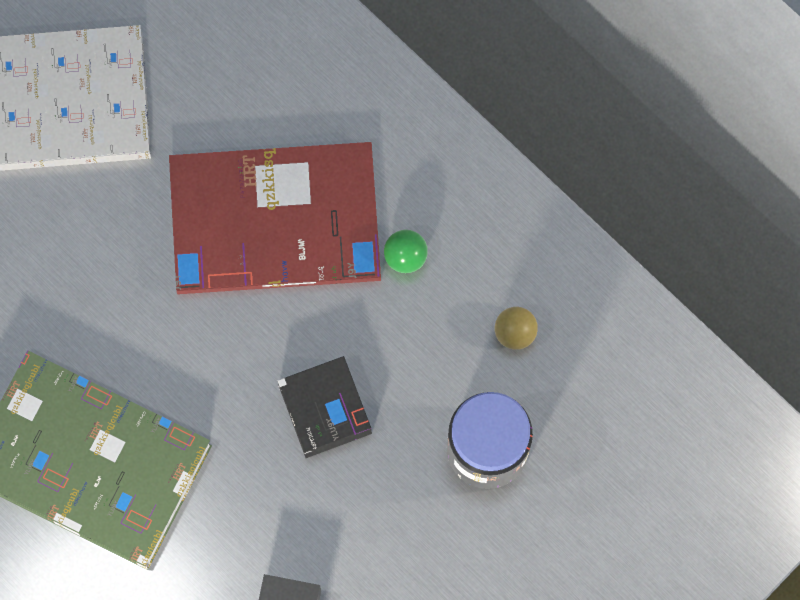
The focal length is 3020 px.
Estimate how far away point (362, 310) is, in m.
3.013
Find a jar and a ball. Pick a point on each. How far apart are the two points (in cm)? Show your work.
Jar: at (489, 440), depth ~ 286.9 cm
Ball: at (516, 328), depth ~ 296.6 cm
Offset in the image plane ~ 11.0 cm
Depth offset = 296.6 - 286.9 = 9.7 cm
Straight-line distance = sqrt(offset in the image plane**2 + depth offset**2) = sqrt(11.0**2 + 9.7**2) = 14.7 cm
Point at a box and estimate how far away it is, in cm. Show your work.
Position in the image: (324, 407)
Edge pixels: (310, 368), (339, 445)
Size in pixels = sqrt((339 - 310)**2 + (445 - 368)**2) = 82 px
Real size ~ 8.2 cm
Distance = focal length * real size / size in pixels = 3020 * 8.2 / 82 = 302.0 cm
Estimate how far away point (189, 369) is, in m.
3.000
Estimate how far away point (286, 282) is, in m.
3.002
